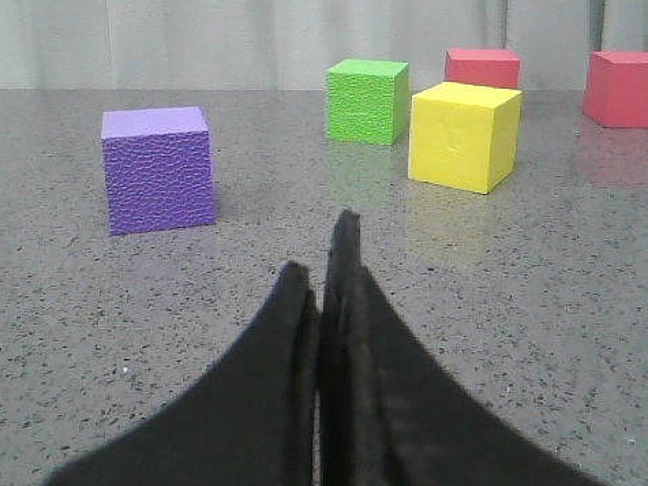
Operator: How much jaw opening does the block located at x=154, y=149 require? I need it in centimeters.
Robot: About 6 cm.
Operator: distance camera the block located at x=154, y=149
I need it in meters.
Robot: Its depth is about 0.38 m.
